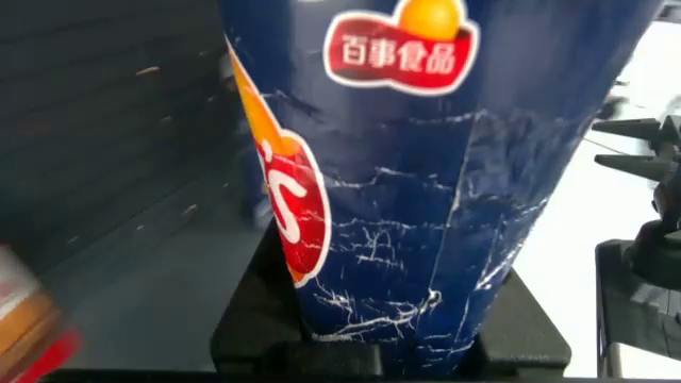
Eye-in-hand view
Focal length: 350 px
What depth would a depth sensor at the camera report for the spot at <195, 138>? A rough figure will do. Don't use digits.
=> Thirty-nine centimetres
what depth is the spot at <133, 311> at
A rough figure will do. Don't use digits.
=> Thirty-five centimetres
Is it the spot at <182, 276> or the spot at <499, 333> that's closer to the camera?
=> The spot at <499, 333>
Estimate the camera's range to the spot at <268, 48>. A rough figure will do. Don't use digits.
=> Four centimetres
